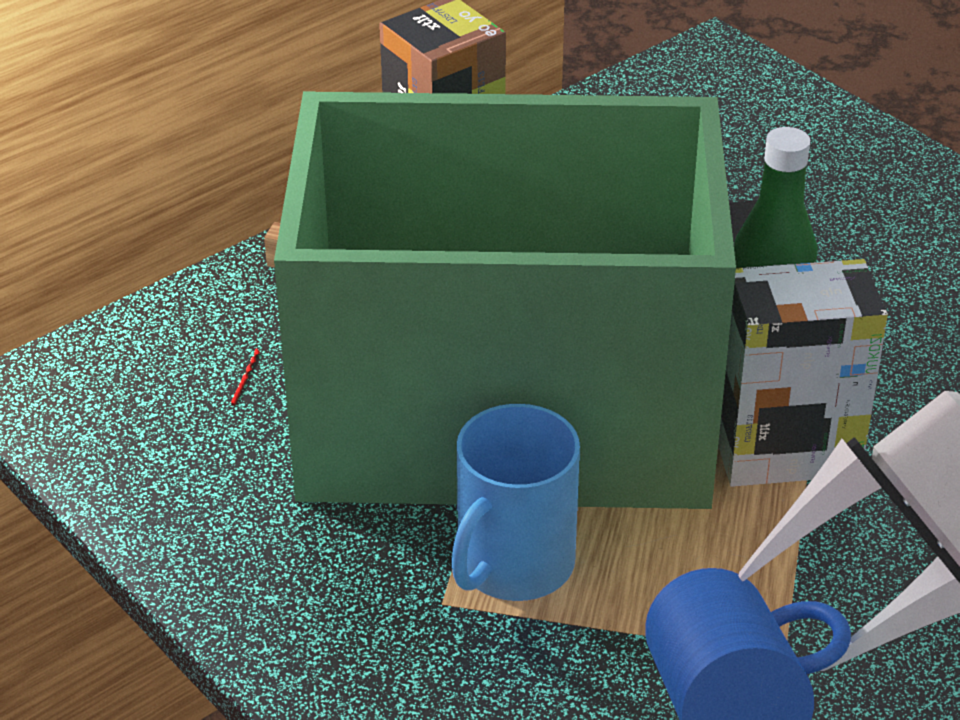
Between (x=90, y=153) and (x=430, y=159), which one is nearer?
(x=430, y=159)

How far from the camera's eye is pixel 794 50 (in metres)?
3.52

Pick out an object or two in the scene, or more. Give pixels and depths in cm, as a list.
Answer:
- box (798, 368): 140.0 cm

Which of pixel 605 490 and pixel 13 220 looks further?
pixel 13 220

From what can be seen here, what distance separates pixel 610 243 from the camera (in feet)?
5.03

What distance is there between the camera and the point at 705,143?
4.643 feet

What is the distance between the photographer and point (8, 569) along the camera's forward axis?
80.70 inches

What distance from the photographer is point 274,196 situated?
202.8cm

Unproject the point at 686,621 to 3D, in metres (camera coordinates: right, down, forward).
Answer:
(0.116, 0.147, 1.134)

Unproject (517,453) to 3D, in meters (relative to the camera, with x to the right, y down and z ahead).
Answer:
(0.026, 0.065, 1.402)

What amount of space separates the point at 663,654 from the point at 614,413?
0.934 ft

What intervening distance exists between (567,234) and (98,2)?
0.51m

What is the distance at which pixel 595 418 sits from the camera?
1397 millimetres

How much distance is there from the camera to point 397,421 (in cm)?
140.5

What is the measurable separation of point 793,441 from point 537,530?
0.720ft

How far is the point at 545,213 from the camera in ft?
4.97

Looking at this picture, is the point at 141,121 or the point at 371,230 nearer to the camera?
the point at 371,230

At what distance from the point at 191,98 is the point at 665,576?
743 mm
